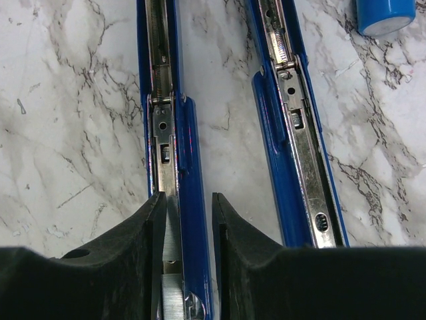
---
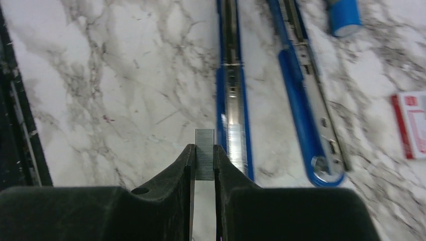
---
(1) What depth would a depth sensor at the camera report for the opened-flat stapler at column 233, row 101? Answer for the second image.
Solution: 21 cm
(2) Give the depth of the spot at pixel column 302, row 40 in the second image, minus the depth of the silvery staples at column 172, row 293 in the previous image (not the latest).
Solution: 7 cm
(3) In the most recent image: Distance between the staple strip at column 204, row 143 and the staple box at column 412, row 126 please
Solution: 21 cm
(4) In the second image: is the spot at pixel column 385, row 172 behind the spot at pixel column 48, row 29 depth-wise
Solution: no
